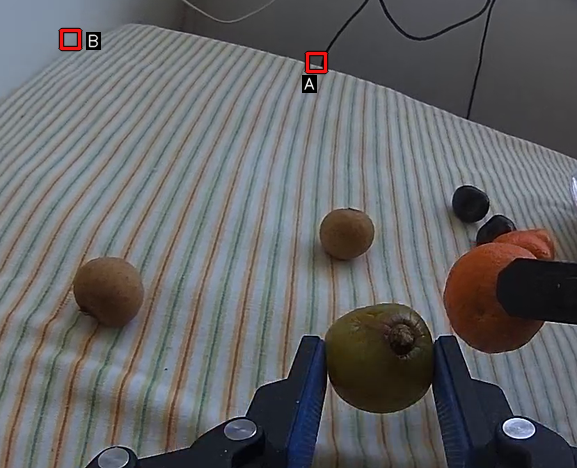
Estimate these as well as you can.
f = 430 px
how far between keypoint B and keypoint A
0.341 m.

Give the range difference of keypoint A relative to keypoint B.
0.249 m.

